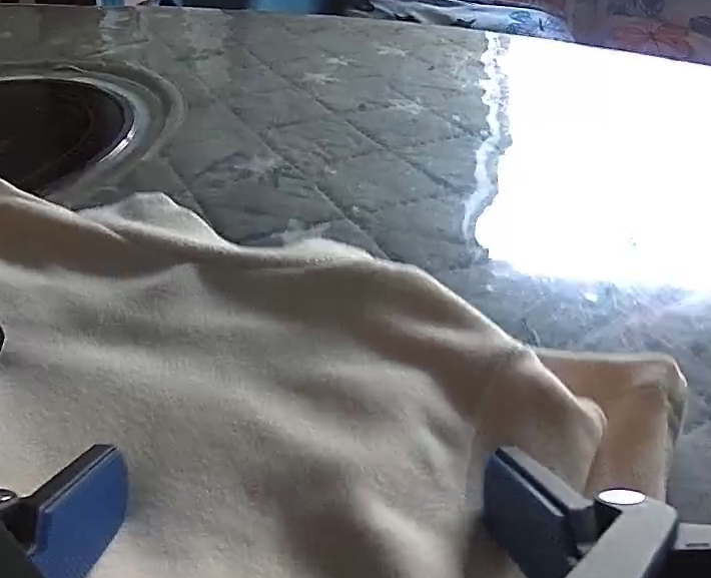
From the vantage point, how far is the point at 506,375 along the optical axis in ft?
0.586

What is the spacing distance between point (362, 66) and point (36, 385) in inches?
14.11

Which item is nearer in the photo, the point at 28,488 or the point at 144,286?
the point at 28,488

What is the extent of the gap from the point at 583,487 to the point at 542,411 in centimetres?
2.1

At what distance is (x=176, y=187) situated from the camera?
317mm

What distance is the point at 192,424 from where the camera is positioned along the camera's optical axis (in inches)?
6.58

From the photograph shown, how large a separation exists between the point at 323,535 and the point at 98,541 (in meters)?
0.042

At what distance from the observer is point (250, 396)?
0.578 feet

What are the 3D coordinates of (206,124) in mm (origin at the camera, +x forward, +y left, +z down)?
(384, 78, -87)

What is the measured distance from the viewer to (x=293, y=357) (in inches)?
7.47

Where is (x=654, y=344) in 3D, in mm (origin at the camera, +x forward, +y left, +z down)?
(232, -99, 18)

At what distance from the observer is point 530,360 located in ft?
0.600

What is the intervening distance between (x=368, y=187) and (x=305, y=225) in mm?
44

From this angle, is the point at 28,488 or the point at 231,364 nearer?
the point at 28,488

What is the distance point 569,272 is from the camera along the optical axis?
26.7 cm

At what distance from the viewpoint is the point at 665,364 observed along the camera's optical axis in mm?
192

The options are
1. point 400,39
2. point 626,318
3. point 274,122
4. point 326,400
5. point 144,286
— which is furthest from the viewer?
point 400,39

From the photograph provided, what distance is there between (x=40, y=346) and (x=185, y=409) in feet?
0.163

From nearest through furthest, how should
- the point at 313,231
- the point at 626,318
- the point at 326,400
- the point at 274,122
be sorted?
the point at 326,400 → the point at 626,318 → the point at 313,231 → the point at 274,122

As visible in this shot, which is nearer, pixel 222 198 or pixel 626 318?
pixel 626 318

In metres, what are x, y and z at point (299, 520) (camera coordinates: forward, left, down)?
(0.142, 0.011, 0.045)

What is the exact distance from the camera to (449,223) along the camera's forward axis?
29.4 centimetres

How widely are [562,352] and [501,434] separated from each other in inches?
2.63
